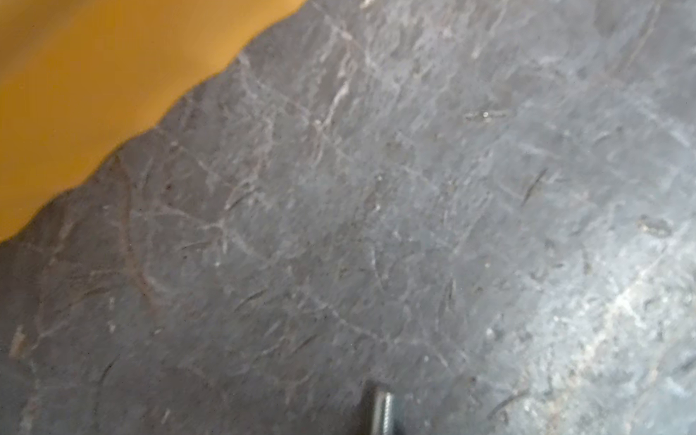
| estimated depth of the dark grey marbled desktop at column 638, row 168 | 87 mm |
| the point at column 661, row 42 depth value | 84 mm |
| lens-to-point at column 197, row 413 distance | 98 mm |
| depth reading for the point at column 449, row 288 | 92 mm |
